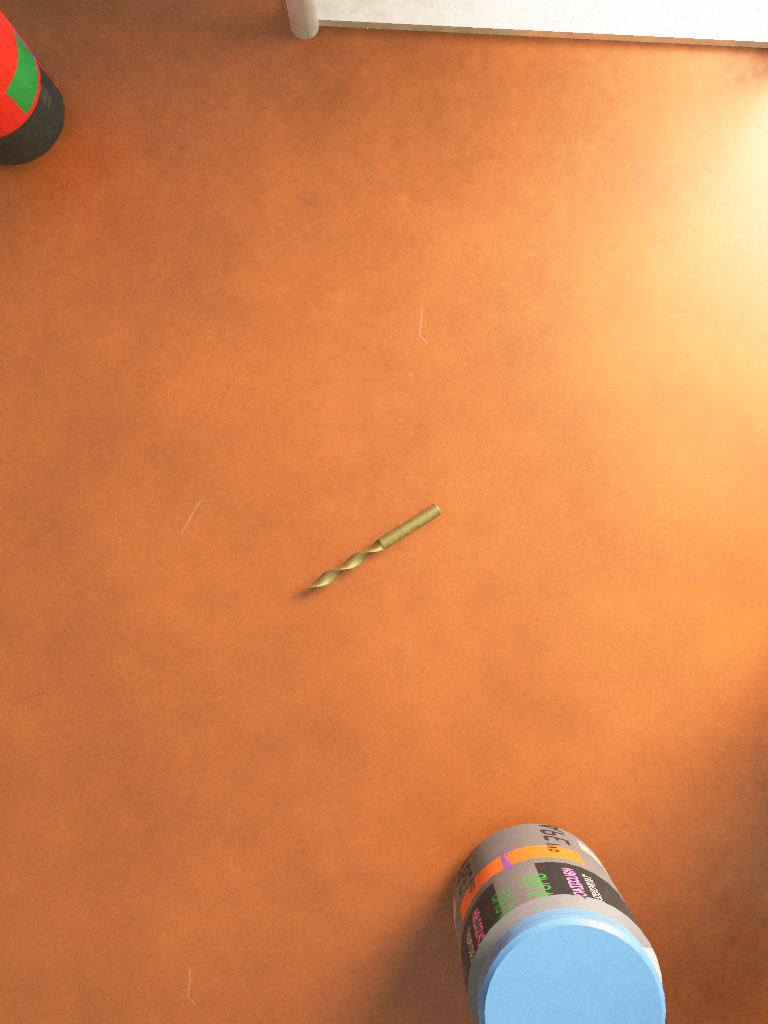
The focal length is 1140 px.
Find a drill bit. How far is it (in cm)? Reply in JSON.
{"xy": [379, 545], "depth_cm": 56.9}
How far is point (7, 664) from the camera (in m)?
0.57
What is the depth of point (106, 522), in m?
0.57
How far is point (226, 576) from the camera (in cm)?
57.4
